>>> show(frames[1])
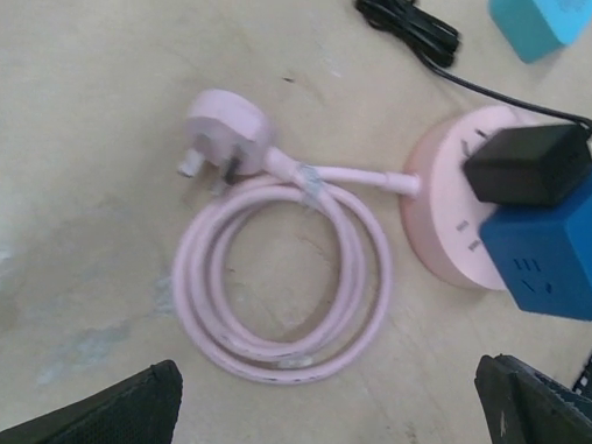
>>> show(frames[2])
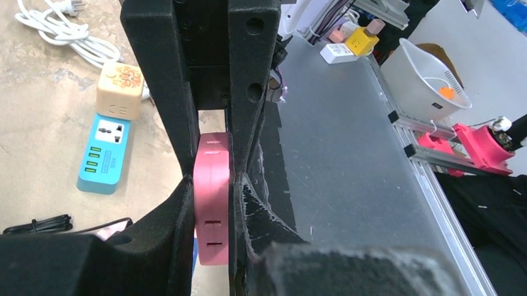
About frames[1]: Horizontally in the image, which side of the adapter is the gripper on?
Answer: left
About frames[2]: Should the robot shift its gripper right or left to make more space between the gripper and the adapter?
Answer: right
